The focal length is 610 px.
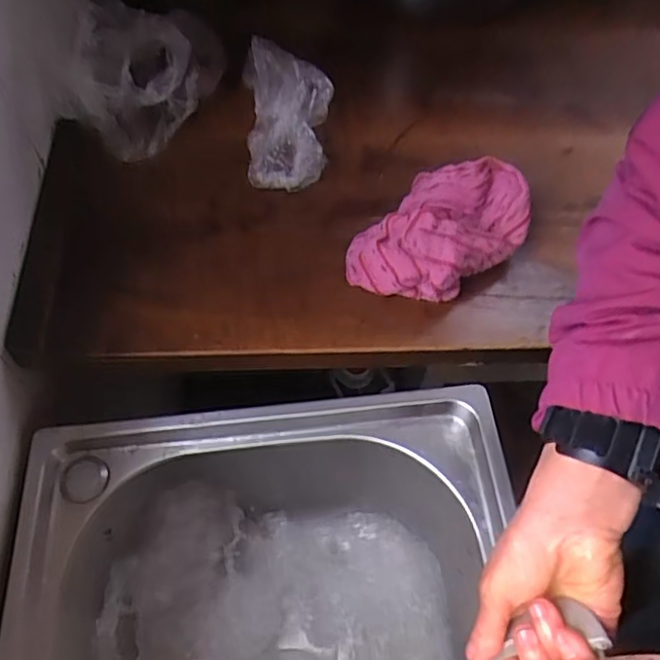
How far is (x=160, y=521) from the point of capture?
1.811 feet

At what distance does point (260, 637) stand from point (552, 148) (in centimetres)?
55.4

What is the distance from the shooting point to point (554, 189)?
0.59m

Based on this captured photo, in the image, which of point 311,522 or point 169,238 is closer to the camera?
point 169,238

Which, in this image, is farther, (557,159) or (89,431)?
(557,159)

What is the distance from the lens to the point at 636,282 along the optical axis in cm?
34.2

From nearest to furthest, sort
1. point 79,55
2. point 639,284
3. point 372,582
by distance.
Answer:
point 639,284, point 79,55, point 372,582

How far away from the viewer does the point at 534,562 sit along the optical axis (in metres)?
0.35

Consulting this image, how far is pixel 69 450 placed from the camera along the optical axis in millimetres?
502

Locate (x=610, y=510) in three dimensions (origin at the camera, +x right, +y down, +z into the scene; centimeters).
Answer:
(15.5, 10.0, 33.7)

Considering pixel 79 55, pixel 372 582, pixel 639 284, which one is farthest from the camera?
pixel 372 582

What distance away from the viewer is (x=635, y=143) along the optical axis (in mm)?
316

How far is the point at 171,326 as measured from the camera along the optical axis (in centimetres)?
49.9

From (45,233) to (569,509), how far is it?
0.46m

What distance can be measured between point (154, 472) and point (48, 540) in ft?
0.31

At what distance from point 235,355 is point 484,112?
364 mm

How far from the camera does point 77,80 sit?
1.681 ft

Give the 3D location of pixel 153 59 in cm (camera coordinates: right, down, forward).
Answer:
(-16.5, -25.2, 57.0)

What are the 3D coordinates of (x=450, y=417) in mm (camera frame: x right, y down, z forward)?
(100, 73, 511)

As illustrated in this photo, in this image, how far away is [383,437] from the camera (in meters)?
0.51

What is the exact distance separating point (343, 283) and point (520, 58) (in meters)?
0.42

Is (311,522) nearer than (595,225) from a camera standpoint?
No

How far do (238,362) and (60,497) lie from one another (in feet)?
0.58
